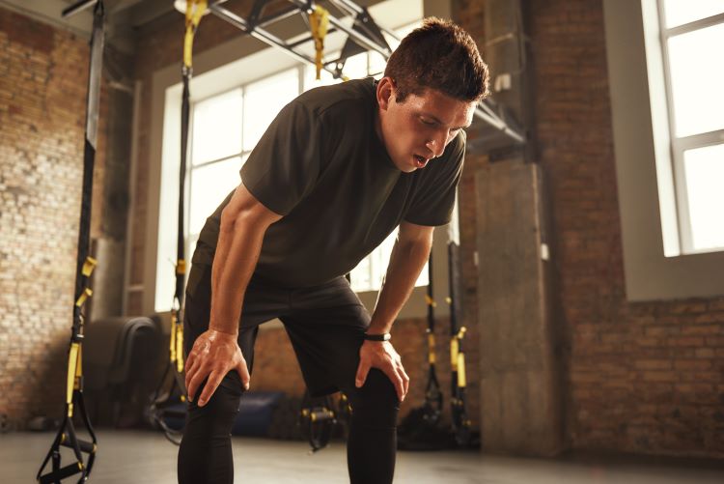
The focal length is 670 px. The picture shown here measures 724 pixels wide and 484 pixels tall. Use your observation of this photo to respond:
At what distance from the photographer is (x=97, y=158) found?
857 cm

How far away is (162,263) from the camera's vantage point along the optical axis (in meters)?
8.19

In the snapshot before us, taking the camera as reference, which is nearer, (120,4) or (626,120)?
(626,120)

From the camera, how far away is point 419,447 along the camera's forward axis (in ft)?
16.5

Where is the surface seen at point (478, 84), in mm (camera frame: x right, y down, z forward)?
(264, -357, 1514)

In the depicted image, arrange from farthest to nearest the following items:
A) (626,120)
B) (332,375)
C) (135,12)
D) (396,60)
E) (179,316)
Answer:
(135,12) → (626,120) → (179,316) → (332,375) → (396,60)

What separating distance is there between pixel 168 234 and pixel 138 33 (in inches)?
114

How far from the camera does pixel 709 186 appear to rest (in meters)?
4.99

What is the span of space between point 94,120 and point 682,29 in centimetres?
450

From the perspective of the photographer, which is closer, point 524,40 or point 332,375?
point 332,375

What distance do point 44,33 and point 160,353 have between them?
4142 mm

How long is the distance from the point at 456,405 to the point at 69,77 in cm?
672

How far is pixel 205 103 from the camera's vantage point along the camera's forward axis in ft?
28.6

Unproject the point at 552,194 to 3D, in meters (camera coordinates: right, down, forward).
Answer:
(1.53, -0.38, 5.36)

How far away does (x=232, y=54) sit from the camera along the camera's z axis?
7.83 m

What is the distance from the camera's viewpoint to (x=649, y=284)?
15.8 ft

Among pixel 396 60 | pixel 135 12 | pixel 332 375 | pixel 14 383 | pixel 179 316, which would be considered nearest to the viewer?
pixel 396 60

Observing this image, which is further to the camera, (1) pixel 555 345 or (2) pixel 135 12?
(2) pixel 135 12

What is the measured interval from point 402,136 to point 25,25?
795 centimetres

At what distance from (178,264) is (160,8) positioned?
6573mm

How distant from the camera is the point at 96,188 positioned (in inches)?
333

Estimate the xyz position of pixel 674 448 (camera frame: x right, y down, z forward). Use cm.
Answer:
(216, 143, 462)

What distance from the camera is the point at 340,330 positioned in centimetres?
190
